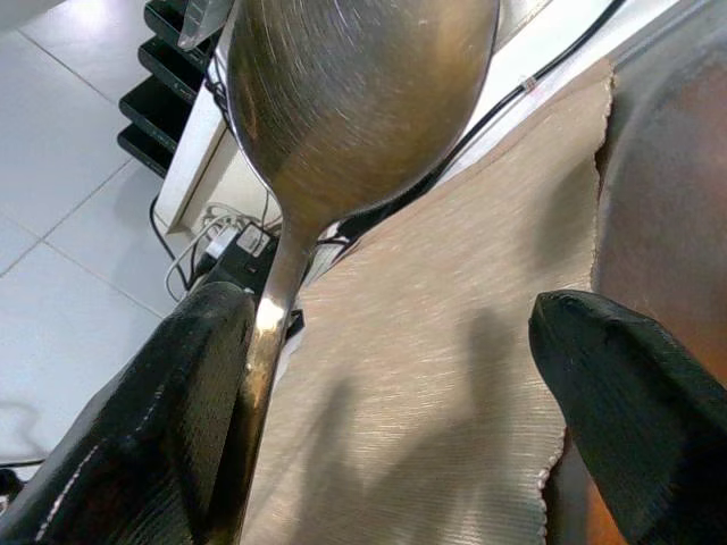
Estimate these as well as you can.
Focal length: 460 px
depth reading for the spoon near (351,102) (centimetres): 9.9
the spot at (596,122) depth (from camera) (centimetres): 23.0
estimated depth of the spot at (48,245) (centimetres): 70.8
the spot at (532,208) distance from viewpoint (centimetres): 23.6
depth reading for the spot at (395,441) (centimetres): 20.9
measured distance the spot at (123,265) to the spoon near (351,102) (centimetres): 76.1
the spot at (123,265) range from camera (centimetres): 74.7
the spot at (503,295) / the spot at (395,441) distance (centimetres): 8.4
